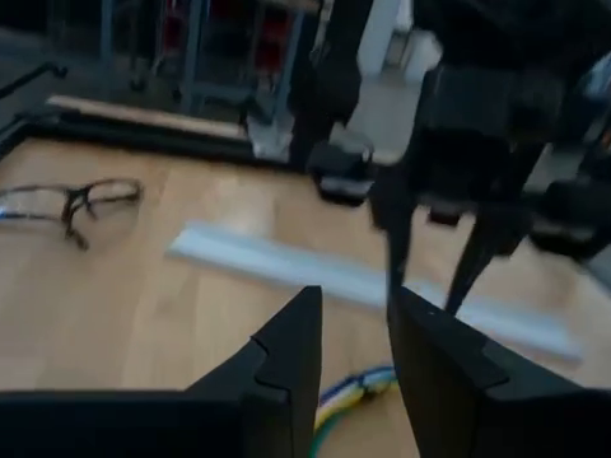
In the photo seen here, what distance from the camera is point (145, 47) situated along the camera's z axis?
3.24 metres

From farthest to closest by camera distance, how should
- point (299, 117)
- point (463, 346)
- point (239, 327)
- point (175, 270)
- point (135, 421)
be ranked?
point (299, 117) → point (175, 270) → point (239, 327) → point (463, 346) → point (135, 421)

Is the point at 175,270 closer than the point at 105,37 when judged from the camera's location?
Yes

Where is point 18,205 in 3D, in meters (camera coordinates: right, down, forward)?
(-0.259, -0.021, 0.380)

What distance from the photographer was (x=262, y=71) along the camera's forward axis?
3.26m

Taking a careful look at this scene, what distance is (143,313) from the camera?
0.31 m

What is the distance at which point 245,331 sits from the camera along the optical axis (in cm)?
31.3

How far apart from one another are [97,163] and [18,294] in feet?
0.80

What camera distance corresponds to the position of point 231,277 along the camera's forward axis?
1.199 feet

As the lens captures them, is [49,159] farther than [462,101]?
Yes

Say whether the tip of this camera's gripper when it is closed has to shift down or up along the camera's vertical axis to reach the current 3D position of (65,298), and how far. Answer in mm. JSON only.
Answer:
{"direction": "down", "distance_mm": 30}

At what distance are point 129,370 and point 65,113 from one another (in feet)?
1.46

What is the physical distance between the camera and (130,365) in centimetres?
26.4

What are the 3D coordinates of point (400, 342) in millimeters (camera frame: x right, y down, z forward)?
(22, 26, 93)

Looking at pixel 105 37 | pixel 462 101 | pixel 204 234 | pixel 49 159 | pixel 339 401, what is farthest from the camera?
pixel 105 37

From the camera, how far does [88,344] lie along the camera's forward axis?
0.891 feet

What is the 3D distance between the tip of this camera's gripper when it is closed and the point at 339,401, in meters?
0.19

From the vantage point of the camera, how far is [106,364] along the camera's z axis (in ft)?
0.86

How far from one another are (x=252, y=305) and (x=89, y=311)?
11.8cm

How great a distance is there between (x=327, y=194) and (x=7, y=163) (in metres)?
0.37

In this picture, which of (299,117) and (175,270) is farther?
(299,117)

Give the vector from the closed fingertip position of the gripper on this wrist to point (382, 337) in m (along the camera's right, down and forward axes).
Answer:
(0.050, 0.071, 0.231)

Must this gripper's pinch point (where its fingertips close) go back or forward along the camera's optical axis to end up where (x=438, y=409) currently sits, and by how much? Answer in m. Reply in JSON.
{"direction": "back", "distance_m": 0.036}

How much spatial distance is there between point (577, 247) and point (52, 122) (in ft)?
1.92

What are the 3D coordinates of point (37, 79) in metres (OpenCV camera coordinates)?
(-1.874, -1.048, 2.947)

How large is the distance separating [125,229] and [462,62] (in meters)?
0.32

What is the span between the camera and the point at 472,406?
6.0 cm
